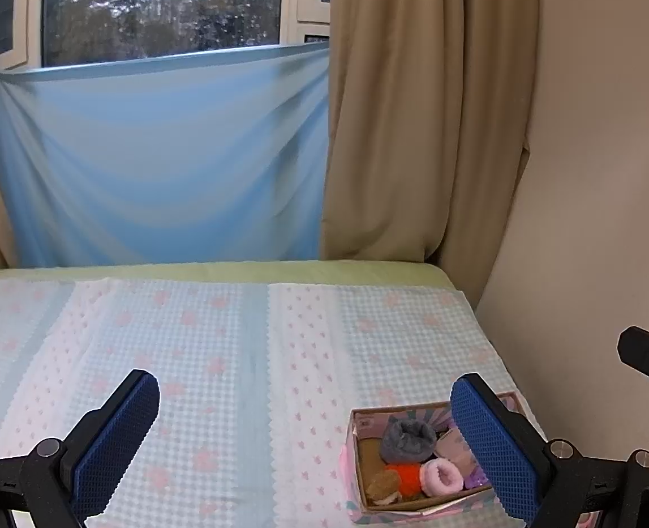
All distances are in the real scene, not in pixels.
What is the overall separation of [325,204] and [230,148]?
1.180ft

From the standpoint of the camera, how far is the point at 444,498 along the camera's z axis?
41.0cm

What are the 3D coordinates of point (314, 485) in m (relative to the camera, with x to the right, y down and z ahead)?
(-0.012, 0.369, 0.498)

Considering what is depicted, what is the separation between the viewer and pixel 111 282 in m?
0.880

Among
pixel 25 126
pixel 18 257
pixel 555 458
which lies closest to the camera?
pixel 555 458

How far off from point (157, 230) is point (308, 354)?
0.760 meters

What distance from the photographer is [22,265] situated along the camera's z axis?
100.1 cm

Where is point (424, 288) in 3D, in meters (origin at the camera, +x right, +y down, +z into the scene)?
(0.278, 0.067, 0.942)

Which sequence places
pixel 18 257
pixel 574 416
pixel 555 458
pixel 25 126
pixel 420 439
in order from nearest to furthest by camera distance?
pixel 555 458 → pixel 420 439 → pixel 574 416 → pixel 25 126 → pixel 18 257

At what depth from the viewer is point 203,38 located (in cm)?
87.0

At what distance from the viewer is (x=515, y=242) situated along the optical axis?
36.17 inches

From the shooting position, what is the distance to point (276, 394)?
2.136 feet

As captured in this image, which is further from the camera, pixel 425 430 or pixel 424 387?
pixel 424 387

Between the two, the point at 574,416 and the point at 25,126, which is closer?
the point at 574,416

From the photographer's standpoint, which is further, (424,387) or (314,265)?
(314,265)

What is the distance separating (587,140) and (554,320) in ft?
1.498

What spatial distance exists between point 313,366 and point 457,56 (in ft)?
2.741

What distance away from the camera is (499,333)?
3.265ft

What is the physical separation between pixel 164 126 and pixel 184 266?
0.458m

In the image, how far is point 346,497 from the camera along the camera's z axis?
0.481 metres

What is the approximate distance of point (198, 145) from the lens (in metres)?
1.019

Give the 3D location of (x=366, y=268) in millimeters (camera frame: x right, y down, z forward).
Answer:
(125, 12, 1034)

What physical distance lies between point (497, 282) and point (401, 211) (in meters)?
0.391
